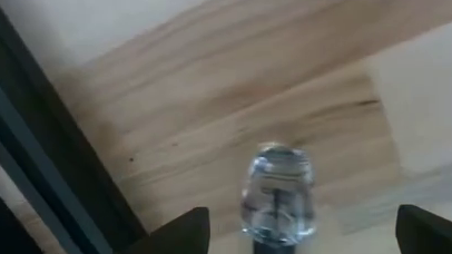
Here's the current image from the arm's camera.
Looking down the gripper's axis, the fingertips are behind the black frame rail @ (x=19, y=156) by 3.4 centimeters.
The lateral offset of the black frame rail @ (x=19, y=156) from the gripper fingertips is 11.0 centimeters to the left.
